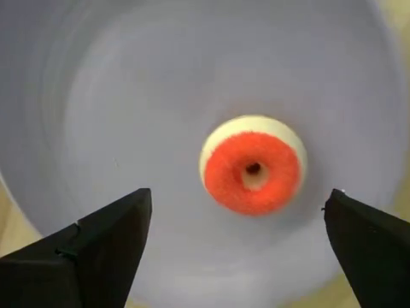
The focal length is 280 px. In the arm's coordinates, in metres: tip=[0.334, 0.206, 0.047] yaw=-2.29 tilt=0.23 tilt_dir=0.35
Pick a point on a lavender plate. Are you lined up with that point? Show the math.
Lavender plate: pixel (113, 103)
Going straight down, the gripper lands at: (246, 190)
Offset right in the picture: about -0.073 m
Offset up in the picture: about 0.038 m
Picture right, in the arm's axes = (cos(yaw), sin(yaw)) = (cos(-2.29), sin(-2.29)) = (-0.659, -0.752)
Picture up, in the arm's axes = (-sin(yaw), cos(yaw)) = (0.752, -0.659)
Move = offset right * picture right + offset up * picture up = -0.073 * (-0.659, -0.752) + 0.038 * (0.752, -0.659) = (0.077, 0.030) m
New position = tip + move = (0.334, 0.206) + (0.077, 0.030) = (0.411, 0.236) m
Length of the move = sqrt(0.077^2 + 0.030^2) = 0.083 m
Lined up (within 0.02 m)? 0.083 >= 0.02, so no
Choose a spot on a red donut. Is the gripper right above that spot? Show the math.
Red donut: pixel (254, 167)
Going straight down, the gripper lands at: (246, 190)
Offset right in the picture: about 0.003 m
Offset up in the picture: about 0.010 m
Picture right, in the arm's axes = (cos(yaw), sin(yaw)) = (cos(-2.29), sin(-2.29)) = (-0.659, -0.752)
Picture up, in the arm's axes = (-sin(yaw), cos(yaw)) = (0.752, -0.659)
Move = offset right * picture right + offset up * picture up = 0.003 * (-0.659, -0.752) + 0.010 * (0.752, -0.659) = (0.006, -0.009) m
New position = tip + move = (0.334, 0.206) + (0.006, -0.009) = (0.340, 0.197) m
Length of the move = sqrt(0.006^2 + (-0.009)^2) = 0.011 m
Lined up (within 0.02 m)? 0.011 < 0.02, so yes
